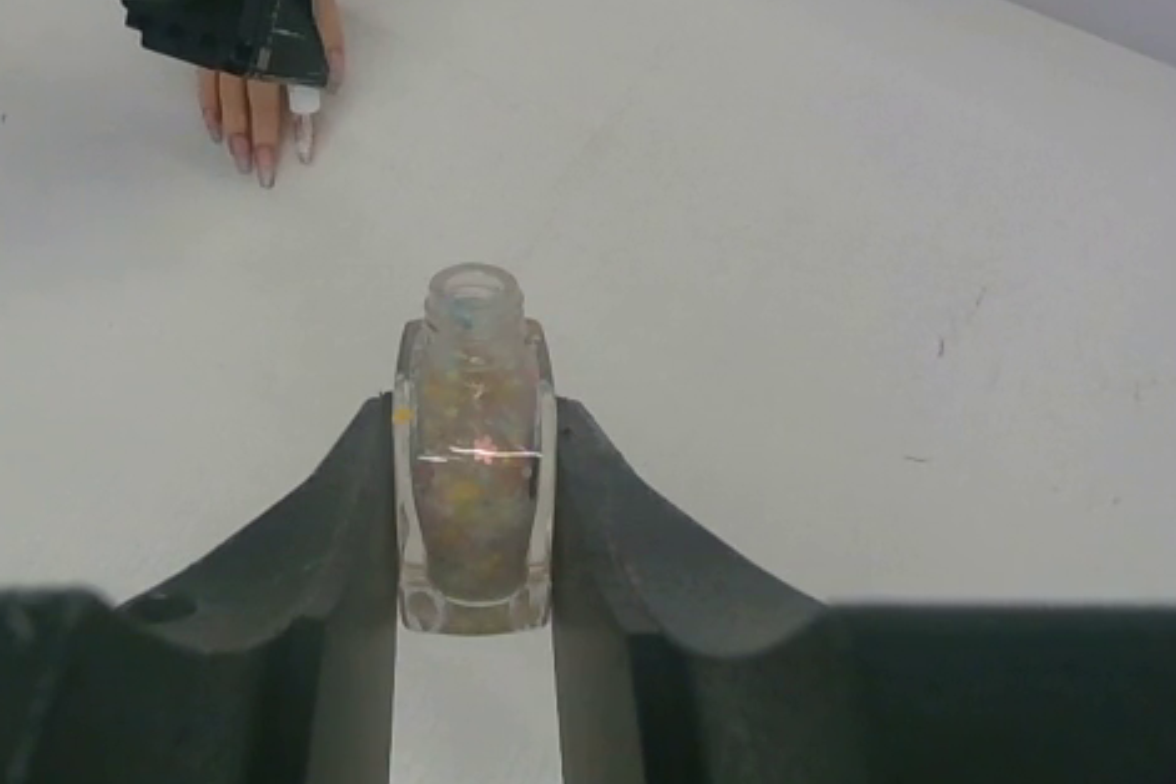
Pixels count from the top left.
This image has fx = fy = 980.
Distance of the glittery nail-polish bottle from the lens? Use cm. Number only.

12.2

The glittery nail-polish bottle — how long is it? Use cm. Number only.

4.7

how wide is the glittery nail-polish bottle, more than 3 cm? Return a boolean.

False

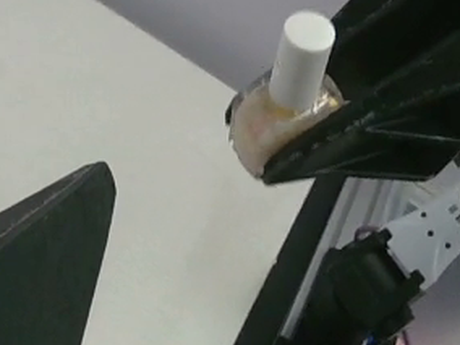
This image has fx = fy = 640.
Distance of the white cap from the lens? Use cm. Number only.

18.4

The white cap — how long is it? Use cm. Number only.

3.2

